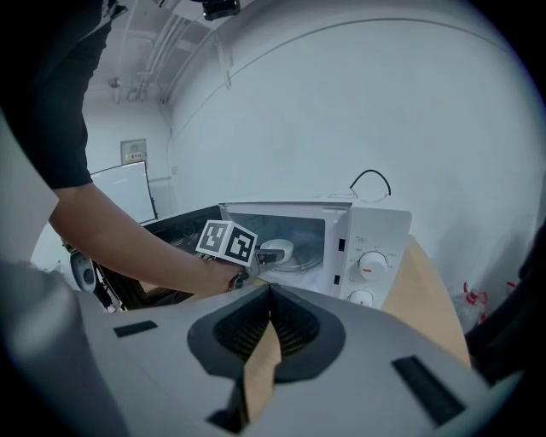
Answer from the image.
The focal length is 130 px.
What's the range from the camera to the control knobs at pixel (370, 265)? 0.137 meters
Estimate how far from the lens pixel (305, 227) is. 0.520 meters
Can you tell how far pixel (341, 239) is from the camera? 0.193 meters
